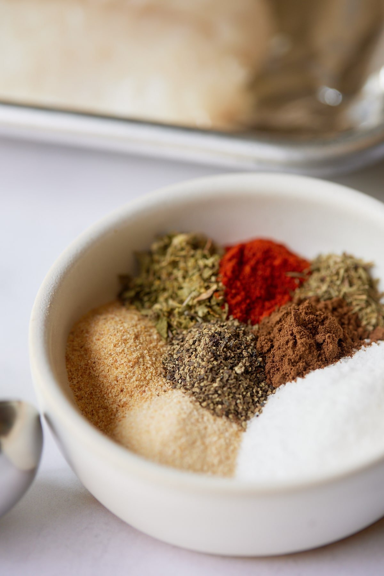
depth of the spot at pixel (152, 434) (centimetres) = 16.2
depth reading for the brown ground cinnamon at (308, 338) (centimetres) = 18.0
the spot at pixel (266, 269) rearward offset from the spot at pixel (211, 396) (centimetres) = 2.9
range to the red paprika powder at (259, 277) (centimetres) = 19.9
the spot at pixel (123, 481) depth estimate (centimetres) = 15.1
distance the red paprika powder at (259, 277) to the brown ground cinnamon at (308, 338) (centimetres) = 2.5
